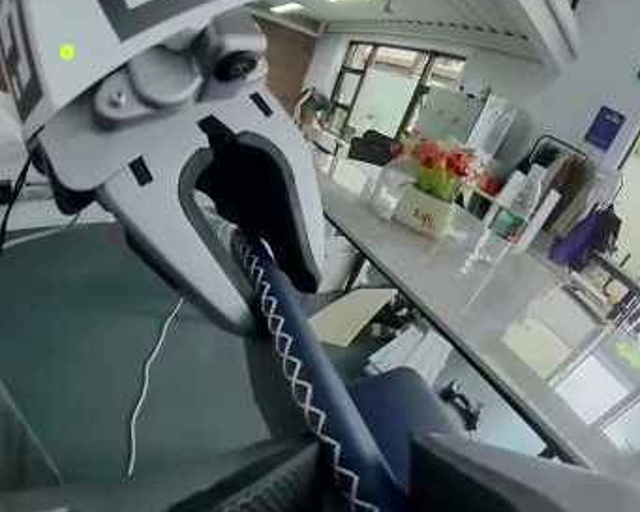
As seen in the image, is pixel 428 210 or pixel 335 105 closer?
pixel 428 210

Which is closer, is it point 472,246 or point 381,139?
point 472,246

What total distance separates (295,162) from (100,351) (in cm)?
115.5

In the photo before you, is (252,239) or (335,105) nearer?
(252,239)

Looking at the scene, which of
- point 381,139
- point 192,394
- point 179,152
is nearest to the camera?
point 179,152

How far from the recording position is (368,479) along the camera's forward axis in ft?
0.266

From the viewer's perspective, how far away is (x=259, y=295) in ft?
0.469

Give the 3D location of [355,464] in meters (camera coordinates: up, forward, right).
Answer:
(-0.075, 0.085, 0.011)

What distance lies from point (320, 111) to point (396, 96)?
214.1 cm

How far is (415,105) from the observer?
14.430 ft

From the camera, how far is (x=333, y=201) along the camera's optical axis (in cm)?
57.8

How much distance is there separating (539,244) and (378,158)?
1961 millimetres

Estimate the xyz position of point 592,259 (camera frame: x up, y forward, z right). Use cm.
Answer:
(5.1, 212.8, 274.8)

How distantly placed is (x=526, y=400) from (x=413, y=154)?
0.487 meters

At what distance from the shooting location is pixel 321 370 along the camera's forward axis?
104mm

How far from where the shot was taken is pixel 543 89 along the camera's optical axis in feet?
8.452

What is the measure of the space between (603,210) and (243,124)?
327.6cm

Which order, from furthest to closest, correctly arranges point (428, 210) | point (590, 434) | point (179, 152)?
point (428, 210) > point (590, 434) > point (179, 152)

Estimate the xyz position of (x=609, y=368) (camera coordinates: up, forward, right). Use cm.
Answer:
(-20.0, 34.5, 54.4)

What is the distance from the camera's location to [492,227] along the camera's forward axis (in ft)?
1.714

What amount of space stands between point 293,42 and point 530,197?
23.818ft

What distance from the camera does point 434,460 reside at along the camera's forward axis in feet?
0.231

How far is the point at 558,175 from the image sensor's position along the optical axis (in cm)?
222.9
